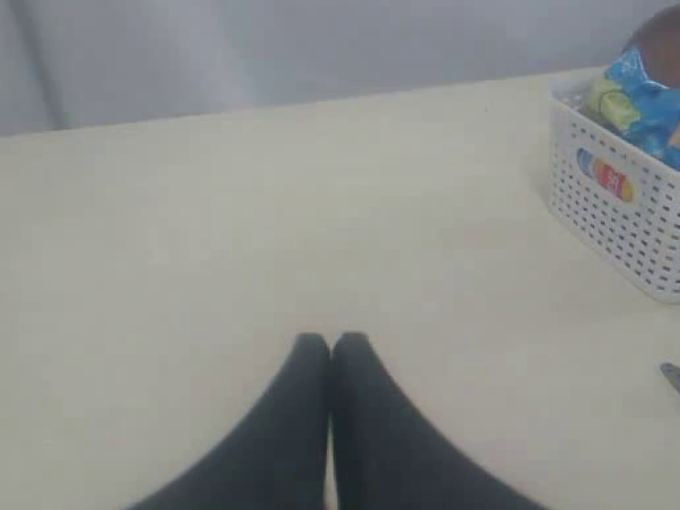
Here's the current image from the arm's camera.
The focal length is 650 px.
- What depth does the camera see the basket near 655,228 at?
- ~37 cm
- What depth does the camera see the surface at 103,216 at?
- ~52 cm
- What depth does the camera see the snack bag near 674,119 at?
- ~37 cm
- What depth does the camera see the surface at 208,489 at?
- ~7 cm
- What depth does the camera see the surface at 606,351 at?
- ~37 cm
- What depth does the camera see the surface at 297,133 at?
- ~61 cm
